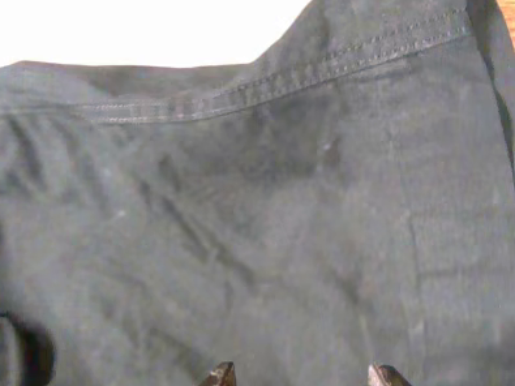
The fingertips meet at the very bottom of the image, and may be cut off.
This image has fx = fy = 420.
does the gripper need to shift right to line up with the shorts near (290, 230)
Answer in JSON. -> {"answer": false}
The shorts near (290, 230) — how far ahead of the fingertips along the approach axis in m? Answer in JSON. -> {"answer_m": 0.131}
